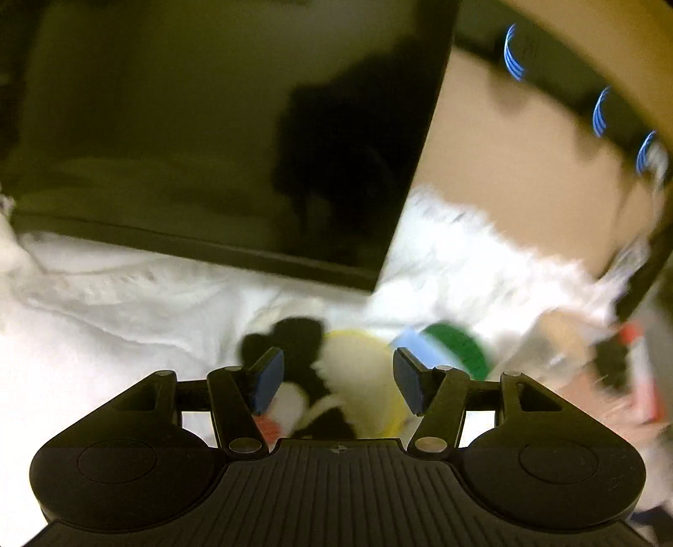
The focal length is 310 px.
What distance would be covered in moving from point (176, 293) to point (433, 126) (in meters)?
0.306

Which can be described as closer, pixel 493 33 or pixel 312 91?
pixel 312 91

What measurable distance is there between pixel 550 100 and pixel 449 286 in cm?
27.3

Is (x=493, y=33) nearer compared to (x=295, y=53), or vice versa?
(x=295, y=53)

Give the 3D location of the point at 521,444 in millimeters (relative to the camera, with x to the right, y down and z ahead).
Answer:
(40, 36, 53)

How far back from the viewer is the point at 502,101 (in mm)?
286

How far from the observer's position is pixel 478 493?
1.67 inches

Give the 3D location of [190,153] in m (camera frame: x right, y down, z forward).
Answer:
(-0.095, -0.081, 0.179)

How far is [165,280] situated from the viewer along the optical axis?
0.811 ft

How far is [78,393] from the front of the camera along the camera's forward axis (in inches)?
5.60

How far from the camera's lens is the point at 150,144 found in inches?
6.70

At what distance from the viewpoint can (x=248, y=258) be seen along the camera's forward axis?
22.4 centimetres

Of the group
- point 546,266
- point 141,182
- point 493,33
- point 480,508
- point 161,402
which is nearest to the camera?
point 480,508

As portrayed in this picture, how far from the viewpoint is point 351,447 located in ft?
0.198

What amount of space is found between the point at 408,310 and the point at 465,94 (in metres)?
0.249

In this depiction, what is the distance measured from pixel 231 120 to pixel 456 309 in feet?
1.006

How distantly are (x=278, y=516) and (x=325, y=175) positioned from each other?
0.191 metres

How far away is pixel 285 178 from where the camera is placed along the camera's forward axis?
0.198 metres

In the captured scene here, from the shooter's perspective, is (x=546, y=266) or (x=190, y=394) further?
(x=546, y=266)

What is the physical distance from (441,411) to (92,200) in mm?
253

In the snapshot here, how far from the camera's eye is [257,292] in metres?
0.281

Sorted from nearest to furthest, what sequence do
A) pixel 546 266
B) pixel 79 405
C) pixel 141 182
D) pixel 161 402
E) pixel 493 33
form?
pixel 161 402, pixel 79 405, pixel 141 182, pixel 493 33, pixel 546 266

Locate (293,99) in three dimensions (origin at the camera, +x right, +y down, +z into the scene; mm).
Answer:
(-27, -109, 171)
